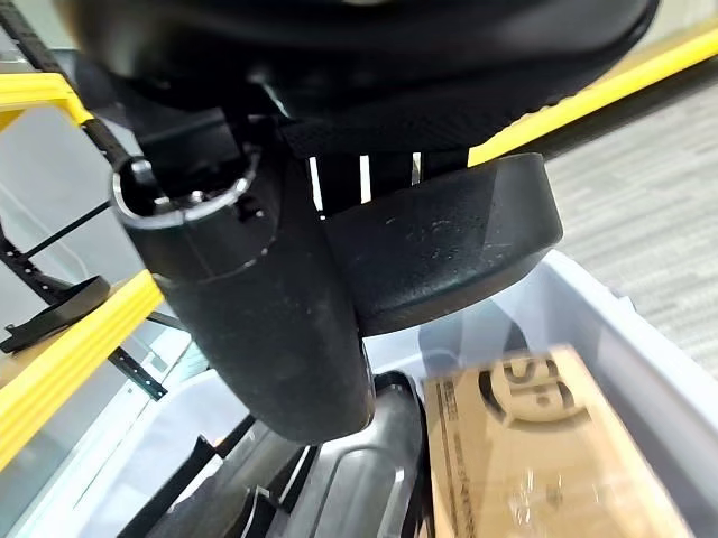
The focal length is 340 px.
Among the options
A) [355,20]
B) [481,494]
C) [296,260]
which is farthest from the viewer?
[481,494]

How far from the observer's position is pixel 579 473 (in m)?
0.20

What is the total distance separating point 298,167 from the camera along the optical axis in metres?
0.07

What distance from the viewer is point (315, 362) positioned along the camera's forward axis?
7.4 centimetres

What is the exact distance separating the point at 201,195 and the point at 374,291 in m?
0.04

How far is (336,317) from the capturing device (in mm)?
73

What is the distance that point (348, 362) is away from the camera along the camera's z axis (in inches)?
3.12

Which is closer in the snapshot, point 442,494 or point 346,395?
point 346,395

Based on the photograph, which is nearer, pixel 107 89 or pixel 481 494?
pixel 107 89

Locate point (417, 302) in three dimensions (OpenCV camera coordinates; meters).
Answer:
(0.015, 0.005, 0.081)

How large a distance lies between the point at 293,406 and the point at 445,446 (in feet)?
0.71

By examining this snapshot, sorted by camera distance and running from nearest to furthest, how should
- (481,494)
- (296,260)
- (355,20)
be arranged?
(355,20) → (296,260) → (481,494)

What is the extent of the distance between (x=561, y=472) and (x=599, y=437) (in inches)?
1.32

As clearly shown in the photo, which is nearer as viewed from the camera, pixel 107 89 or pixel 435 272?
pixel 107 89

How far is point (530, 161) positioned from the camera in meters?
0.09

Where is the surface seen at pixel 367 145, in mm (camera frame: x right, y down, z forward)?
(2, -28, 71)

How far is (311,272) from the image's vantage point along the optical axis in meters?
0.07

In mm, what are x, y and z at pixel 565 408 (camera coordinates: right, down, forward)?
(147, 89, 236)

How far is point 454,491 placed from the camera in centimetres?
22.9

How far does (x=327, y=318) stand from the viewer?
71 mm

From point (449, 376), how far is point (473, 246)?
247 mm

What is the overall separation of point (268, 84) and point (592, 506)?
0.25 m

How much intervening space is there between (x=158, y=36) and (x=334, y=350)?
6.0cm
